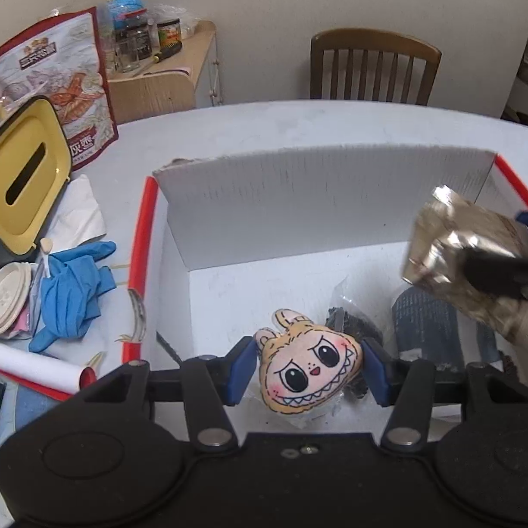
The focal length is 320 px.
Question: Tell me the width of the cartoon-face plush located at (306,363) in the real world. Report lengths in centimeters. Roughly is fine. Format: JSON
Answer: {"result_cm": 4}

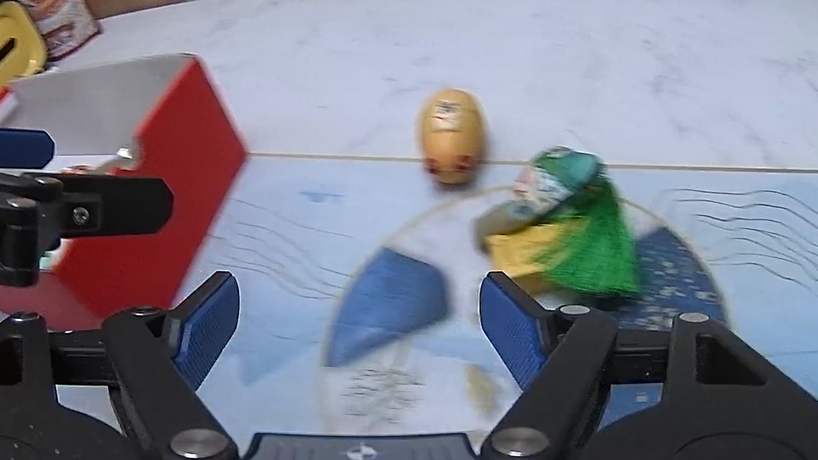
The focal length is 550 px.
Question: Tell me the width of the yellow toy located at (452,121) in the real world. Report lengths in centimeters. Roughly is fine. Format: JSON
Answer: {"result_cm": 5}

